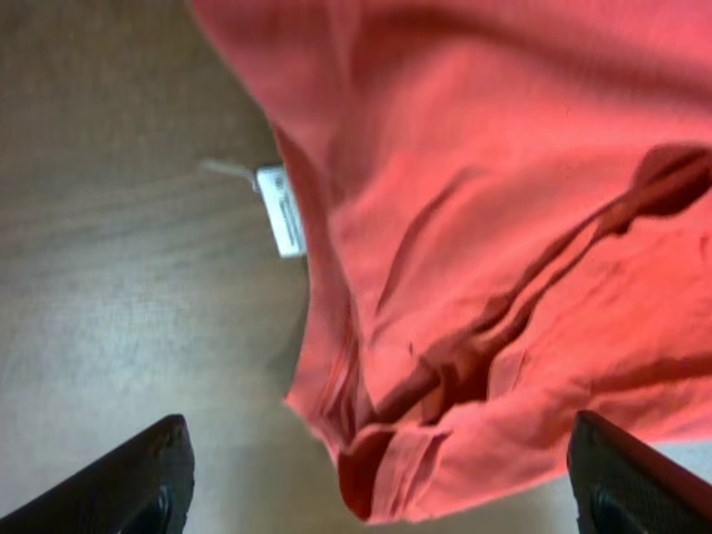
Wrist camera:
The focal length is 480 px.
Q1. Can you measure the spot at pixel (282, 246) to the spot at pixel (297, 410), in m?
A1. I'd say 0.076 meters.

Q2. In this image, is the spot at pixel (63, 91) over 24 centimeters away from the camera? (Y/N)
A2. N

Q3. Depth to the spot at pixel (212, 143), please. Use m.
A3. Roughly 0.153 meters from the viewpoint.

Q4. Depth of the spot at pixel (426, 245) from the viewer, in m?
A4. That's 0.145 meters.

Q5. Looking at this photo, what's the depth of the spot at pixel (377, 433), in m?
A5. Somewhere near 0.193 meters.

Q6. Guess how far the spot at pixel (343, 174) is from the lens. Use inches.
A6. The spot at pixel (343, 174) sits about 5.3 inches away.

